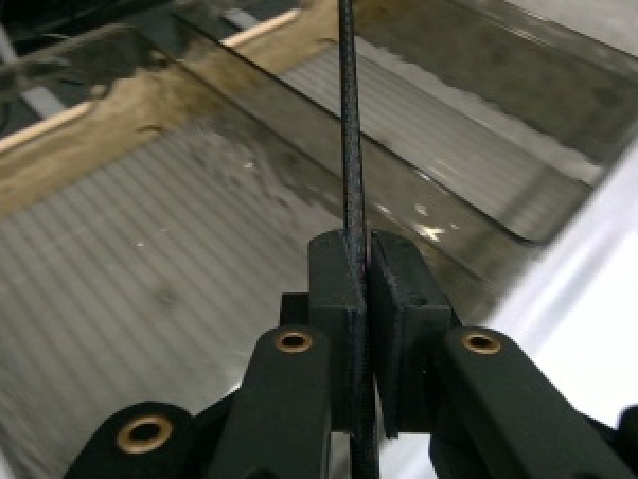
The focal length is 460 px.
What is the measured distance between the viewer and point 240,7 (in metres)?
0.327

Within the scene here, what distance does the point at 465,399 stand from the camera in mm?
62

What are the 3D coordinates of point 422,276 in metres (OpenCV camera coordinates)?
(0.019, 0.007, 0.086)

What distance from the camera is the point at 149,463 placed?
53 mm

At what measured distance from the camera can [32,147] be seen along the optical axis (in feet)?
0.919

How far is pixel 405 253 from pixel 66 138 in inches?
10.81

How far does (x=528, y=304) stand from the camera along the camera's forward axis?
0.848 ft

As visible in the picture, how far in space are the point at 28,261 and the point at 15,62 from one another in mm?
109

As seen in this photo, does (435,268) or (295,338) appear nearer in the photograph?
(295,338)

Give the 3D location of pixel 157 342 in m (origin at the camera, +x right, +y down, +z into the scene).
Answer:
(-0.082, 0.052, 0.234)

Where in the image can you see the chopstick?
(352, 145)

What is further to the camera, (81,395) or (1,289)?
(1,289)

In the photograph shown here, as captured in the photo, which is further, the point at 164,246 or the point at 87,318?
the point at 164,246

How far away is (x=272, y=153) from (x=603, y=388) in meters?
0.205

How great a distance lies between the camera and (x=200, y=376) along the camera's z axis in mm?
225

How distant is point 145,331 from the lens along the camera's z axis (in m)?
0.237

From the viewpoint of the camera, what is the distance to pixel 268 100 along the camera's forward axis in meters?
0.257
